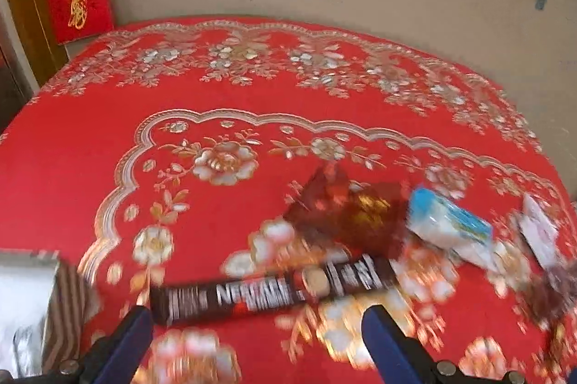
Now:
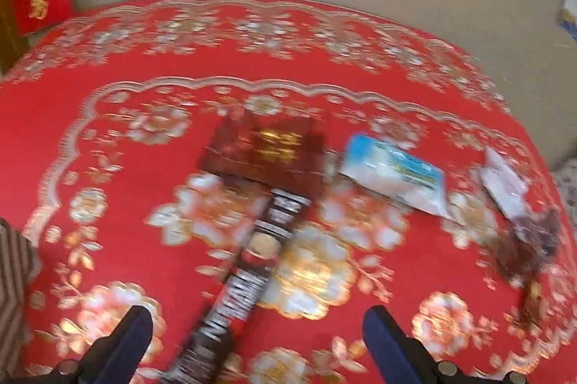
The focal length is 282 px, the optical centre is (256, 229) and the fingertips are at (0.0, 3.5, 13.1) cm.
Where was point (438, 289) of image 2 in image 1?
[480, 335]
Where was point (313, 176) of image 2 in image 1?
[393, 239]
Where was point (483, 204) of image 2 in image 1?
[520, 252]
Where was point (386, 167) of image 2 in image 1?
[447, 223]
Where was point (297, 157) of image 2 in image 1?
[384, 223]
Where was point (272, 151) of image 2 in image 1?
[365, 217]
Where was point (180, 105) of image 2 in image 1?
[244, 143]
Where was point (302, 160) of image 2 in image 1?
[387, 227]
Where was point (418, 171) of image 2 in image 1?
[472, 227]
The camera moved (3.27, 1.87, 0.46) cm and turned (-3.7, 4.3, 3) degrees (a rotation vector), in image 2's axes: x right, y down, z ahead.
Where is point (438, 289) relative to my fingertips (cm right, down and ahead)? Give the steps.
Match in image 1: (480, 335)
Lens distortion: too large to triangulate
Estimated depth ≈ 15.5 cm
Right of the camera ≈ 12.0 cm
Down from the camera ≈ 3.9 cm
Offset = (right, down, depth) - fingertips = (12.0, 3.9, 15.5) - (0.0, 3.5, 13.1) = (12.0, 0.4, 2.4) cm
If I closed now, would that point be between the fingertips? no
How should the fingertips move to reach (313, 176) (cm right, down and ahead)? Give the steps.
Match in image 1: (393, 239)
Lens distortion: too large to triangulate
Estimated depth ≈ 15.8 cm
Right of the camera ≈ 3.3 cm
Down from the camera ≈ -3.1 cm
Offset = (right, down, depth) - fingertips = (3.3, -3.1, 15.8) - (0.0, 3.5, 13.1) = (3.3, -6.6, 2.7) cm
If I closed now, would that point be between the fingertips? no
